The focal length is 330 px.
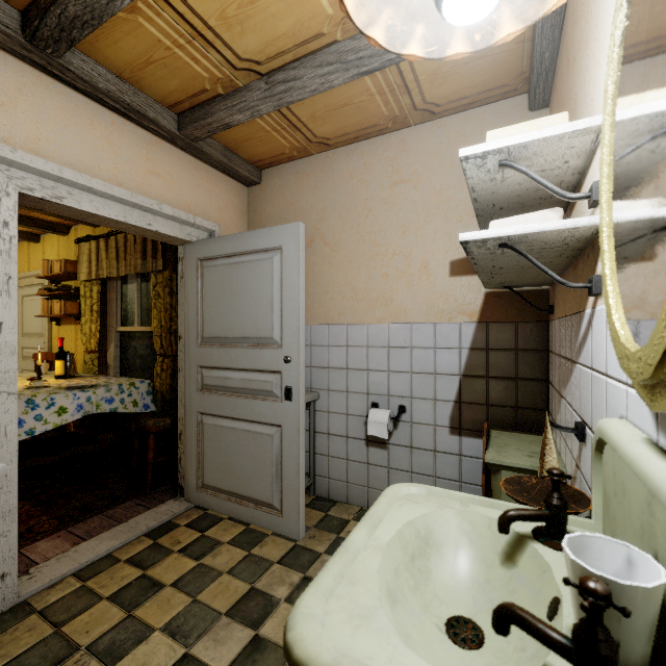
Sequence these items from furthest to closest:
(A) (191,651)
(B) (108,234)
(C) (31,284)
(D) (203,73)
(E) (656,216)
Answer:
(C) (31,284), (B) (108,234), (D) (203,73), (A) (191,651), (E) (656,216)

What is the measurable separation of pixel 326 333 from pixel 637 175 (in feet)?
7.72

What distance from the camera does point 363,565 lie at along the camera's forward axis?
25.8 inches

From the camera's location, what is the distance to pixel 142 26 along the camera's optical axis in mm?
1667

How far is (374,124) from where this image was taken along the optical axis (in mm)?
2447

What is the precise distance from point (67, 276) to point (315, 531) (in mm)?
4660

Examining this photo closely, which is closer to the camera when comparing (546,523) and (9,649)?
(546,523)

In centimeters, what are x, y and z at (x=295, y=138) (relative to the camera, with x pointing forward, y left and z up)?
(263, 30, 153)

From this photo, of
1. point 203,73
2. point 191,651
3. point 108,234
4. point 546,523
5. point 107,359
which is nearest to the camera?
point 546,523

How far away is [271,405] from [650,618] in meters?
2.04

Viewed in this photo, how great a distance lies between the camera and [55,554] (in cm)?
210

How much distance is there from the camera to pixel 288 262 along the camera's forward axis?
2223 millimetres

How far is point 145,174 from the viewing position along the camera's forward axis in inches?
91.0

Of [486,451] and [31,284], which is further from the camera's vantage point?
[31,284]

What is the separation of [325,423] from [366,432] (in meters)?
0.38

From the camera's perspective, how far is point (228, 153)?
277 cm

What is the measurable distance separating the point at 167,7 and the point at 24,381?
12.5 ft

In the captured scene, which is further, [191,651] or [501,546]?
[191,651]

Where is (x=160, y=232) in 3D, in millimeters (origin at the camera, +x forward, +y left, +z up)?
(2416, 1250, 729)

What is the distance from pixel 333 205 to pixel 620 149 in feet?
7.67

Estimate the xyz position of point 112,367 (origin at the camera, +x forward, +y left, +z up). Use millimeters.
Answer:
(4262, 2817, -446)

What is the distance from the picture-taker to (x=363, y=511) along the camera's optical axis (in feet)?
8.53

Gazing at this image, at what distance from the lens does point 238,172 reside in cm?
292
